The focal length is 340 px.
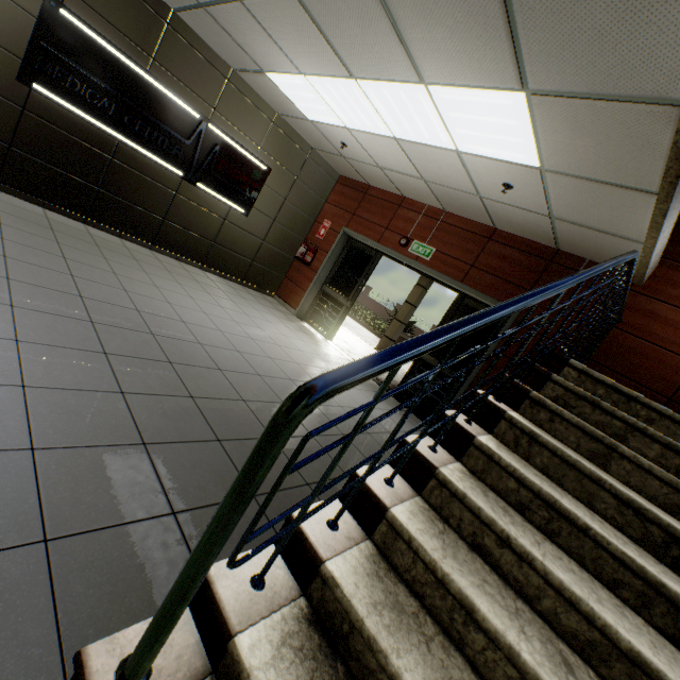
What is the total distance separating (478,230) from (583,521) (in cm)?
515

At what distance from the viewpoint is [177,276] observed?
18.1ft

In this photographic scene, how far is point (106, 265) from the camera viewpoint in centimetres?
424

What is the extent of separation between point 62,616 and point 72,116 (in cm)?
597

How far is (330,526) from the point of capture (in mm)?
1372

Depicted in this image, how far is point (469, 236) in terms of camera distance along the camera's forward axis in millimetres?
5785

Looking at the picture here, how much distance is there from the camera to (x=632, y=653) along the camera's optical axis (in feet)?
3.66

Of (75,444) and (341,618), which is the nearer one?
(341,618)

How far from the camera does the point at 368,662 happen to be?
3.51ft

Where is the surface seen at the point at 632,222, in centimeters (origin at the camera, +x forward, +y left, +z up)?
(335, -289, 116)

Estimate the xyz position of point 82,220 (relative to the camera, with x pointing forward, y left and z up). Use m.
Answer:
(5.27, 4.00, 1.85)

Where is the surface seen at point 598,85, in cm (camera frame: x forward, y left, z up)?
(221, -168, 165)

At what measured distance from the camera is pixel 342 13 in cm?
291

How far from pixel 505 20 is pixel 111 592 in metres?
3.62

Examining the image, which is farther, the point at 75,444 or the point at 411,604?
the point at 75,444

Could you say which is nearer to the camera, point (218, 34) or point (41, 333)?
point (41, 333)

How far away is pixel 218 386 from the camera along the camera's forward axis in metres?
3.04

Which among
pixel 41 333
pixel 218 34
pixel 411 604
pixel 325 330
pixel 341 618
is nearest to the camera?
pixel 341 618

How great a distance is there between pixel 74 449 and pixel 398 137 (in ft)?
15.5

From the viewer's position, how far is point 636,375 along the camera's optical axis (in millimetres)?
4176

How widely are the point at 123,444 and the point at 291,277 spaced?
6.67 m

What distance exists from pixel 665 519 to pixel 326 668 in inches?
63.2

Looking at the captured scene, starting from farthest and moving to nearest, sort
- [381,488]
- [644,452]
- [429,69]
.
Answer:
[429,69] > [644,452] > [381,488]
